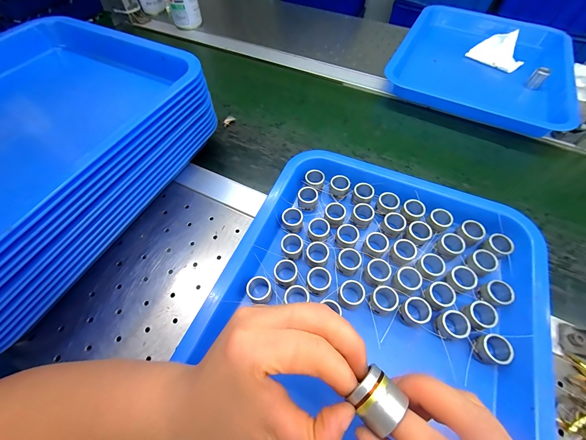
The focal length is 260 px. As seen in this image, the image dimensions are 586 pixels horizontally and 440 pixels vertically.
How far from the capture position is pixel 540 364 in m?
0.223

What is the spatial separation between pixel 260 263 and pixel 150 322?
0.128 meters

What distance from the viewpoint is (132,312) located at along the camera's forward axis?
0.278 metres

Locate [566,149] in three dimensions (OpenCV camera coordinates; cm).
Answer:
(43.5, -11.2, 41.7)

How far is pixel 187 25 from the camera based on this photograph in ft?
1.937

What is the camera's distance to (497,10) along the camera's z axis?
1232mm

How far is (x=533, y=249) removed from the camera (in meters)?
0.273

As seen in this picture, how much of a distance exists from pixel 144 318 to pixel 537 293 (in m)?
0.395

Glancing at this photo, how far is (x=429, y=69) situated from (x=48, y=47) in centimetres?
64.1

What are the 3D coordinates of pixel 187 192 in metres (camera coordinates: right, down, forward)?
(-0.145, -0.038, 0.358)

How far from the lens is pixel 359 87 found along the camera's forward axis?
0.500 meters

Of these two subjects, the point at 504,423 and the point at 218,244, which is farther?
the point at 218,244

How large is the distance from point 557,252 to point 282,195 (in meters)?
0.344

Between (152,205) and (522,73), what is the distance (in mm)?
701

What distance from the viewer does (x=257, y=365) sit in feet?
0.410

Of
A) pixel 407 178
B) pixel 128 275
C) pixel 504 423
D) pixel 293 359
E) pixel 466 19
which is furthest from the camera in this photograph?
pixel 466 19

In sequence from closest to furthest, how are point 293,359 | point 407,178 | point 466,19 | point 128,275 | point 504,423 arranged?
point 293,359, point 504,423, point 128,275, point 407,178, point 466,19

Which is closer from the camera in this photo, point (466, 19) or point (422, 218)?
point (422, 218)

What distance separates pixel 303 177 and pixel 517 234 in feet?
0.817

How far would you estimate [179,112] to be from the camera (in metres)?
0.303

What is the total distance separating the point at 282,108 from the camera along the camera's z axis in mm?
464

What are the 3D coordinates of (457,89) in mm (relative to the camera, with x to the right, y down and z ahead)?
(319, -254, 508)
